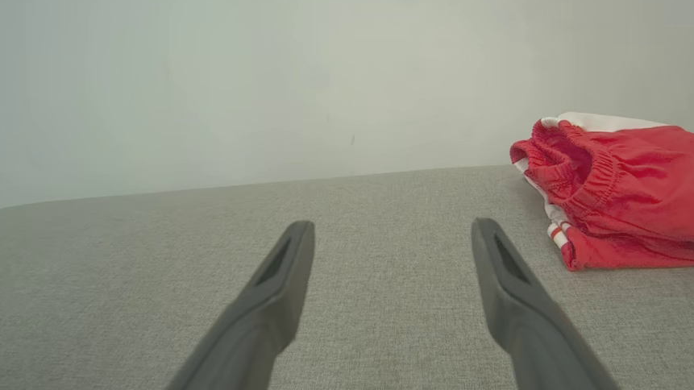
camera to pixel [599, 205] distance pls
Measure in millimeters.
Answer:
246 mm
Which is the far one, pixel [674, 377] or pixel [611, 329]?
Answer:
pixel [611, 329]
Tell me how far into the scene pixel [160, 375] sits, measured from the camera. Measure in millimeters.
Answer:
244 mm
